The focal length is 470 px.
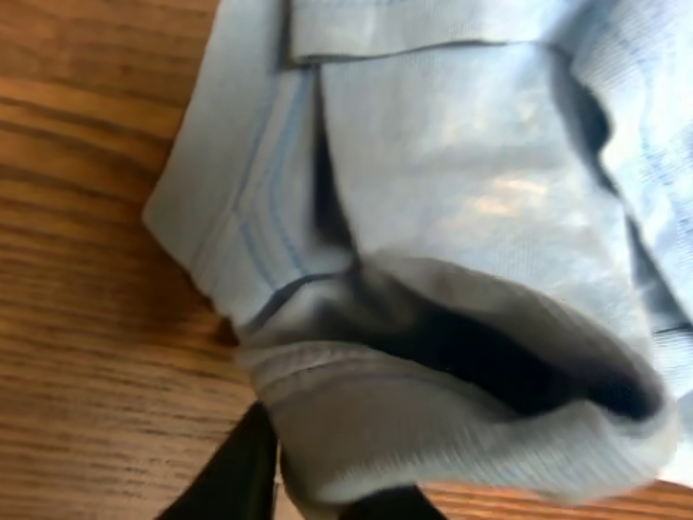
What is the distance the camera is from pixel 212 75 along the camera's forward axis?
0.337 feet

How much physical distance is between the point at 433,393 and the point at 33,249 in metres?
0.093

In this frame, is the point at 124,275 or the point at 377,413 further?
the point at 124,275

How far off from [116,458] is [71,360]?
1.09 inches

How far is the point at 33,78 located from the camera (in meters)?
0.097

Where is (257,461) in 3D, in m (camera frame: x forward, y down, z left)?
(0.071, 0.031, 0.014)

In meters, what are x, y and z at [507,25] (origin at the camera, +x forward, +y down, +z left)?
(0.097, -0.047, -0.032)

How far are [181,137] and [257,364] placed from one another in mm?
53

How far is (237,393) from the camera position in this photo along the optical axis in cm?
11.6

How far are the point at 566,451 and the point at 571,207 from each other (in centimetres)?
5.1

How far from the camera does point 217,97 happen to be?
4.01 inches

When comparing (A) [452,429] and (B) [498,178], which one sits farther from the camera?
(B) [498,178]

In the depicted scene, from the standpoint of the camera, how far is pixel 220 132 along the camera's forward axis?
10.1 centimetres

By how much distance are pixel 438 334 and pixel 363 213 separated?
1.11 inches

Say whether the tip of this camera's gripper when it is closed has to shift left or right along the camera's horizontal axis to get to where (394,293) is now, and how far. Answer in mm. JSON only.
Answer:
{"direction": "right", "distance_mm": 18}

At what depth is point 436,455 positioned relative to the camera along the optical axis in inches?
2.60

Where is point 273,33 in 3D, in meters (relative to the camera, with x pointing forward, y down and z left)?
(0.101, -0.049, 0.016)

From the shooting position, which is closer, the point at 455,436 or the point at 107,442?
the point at 455,436

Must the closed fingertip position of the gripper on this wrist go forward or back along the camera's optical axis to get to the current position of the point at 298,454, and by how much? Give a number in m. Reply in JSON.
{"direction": "back", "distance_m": 0.023}

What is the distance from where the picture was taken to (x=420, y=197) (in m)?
0.095

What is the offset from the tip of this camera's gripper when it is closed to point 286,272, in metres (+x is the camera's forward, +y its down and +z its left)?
(0.006, -0.031, 0.004)

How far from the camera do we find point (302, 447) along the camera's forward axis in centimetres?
7.2

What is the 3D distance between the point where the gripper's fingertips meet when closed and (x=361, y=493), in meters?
0.032

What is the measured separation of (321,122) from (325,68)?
1.1 centimetres

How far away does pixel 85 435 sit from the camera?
111 millimetres
